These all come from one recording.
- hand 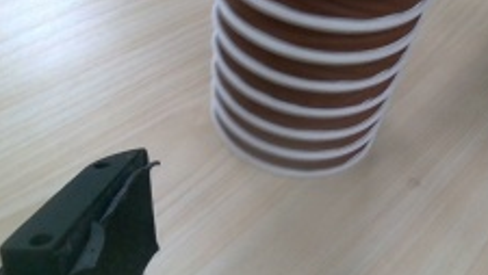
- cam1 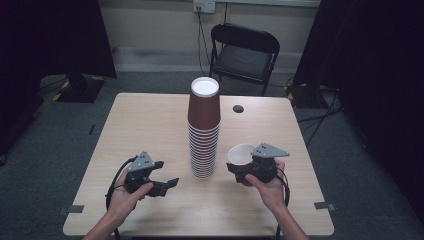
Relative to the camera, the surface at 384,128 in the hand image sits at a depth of 25.1 centimetres.
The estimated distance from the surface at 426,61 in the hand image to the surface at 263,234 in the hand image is 16.5 centimetres.
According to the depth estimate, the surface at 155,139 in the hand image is 23.6 centimetres from the camera.
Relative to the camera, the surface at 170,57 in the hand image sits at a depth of 27.7 centimetres.
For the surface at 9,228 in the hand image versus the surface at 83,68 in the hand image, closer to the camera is the surface at 9,228 in the hand image.
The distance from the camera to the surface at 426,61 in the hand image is 29.1 centimetres.
